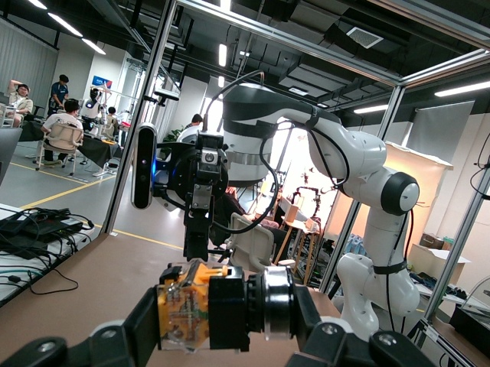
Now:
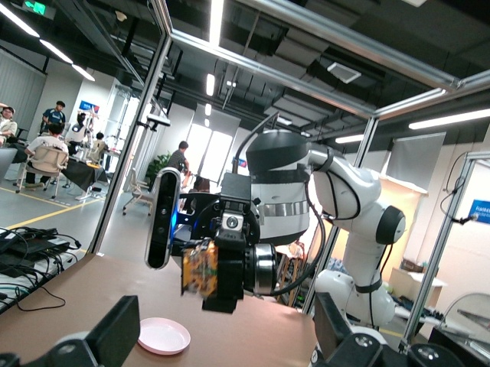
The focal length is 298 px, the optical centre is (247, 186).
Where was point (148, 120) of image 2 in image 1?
[156, 93]
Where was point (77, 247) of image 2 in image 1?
[90, 227]
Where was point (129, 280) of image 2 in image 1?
[142, 261]
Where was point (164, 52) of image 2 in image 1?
[170, 18]
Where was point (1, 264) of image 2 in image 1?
[14, 246]
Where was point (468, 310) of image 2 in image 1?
out of view
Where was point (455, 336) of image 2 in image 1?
[479, 317]
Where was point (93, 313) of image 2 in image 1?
[105, 296]
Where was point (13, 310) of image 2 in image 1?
[26, 294]
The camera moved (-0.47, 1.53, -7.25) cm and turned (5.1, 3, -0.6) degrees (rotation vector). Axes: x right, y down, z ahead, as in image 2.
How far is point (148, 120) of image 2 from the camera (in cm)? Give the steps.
In image 1: (156, 93)
Lens distortion: small
Corrected for the turn = (156, 93) rotated by (-5.1, -3, 0.6) degrees = (142, 119)
Shift in x = 142 - 148 = -6 px, too small to triangulate
Depth ≈ 139.9 cm
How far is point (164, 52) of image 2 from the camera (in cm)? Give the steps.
In image 1: (170, 18)
Lens distortion: small
Corrected for the turn = (170, 18) rotated by (-5.1, -3, 0.6) degrees = (159, 48)
Shift in x = 159 - 164 = -5 px, too small to triangulate
Depth ≈ 143.3 cm
